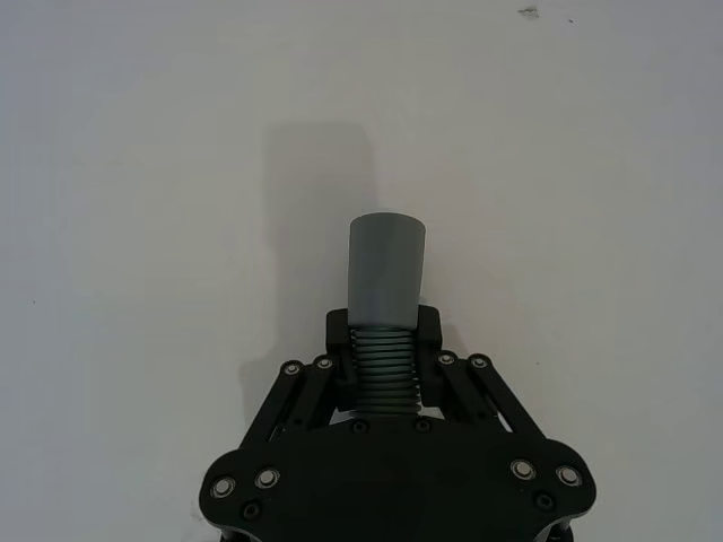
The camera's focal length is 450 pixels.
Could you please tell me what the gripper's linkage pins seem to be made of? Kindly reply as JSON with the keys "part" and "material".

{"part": "linkage pins", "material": "metal"}

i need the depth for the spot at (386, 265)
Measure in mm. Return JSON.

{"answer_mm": 167}

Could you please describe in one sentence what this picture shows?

A black two-fingered gripper holds a grey cylindrical object with a ridged, coil-like lower section in front of a plain, pale surface, on which shadows fall.

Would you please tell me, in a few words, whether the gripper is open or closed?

Partly closed, around an object.

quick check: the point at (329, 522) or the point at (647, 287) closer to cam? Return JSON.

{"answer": "point at (329, 522)"}

